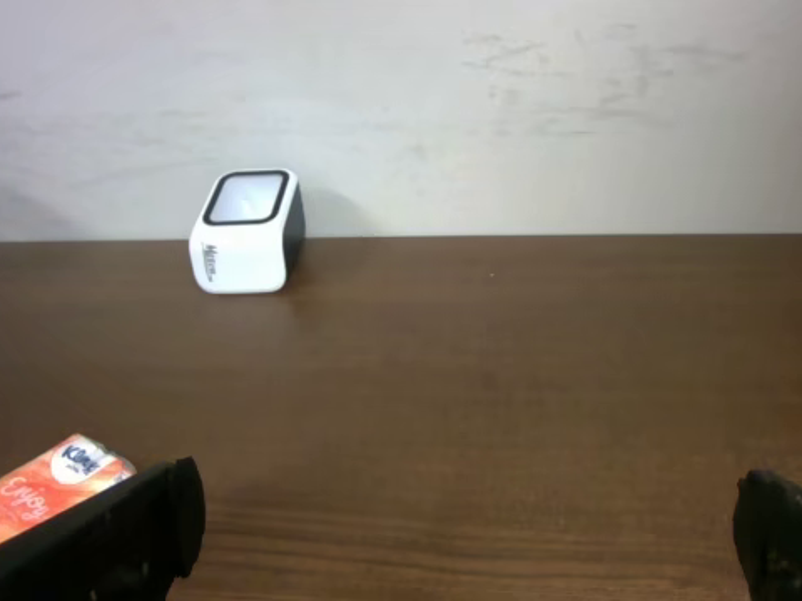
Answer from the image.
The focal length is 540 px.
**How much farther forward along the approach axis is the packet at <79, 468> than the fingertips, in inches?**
6.5

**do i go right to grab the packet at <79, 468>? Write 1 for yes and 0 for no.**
0

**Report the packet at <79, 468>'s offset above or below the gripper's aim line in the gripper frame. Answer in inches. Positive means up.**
-5.7

